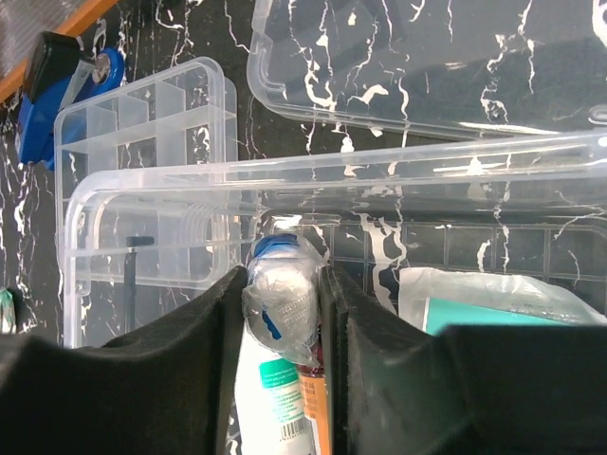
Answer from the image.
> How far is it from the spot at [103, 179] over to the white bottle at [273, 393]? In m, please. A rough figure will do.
Just about 0.14 meters.
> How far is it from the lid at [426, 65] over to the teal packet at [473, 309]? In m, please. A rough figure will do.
Just about 0.13 meters.
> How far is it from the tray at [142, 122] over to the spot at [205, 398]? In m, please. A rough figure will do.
Just about 0.29 meters.
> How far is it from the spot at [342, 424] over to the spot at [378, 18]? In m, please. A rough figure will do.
Just about 0.21 meters.
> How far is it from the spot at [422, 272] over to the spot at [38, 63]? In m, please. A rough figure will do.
Just about 0.33 meters.
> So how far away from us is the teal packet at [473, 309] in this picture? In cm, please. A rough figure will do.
Maybe 17 centimeters.
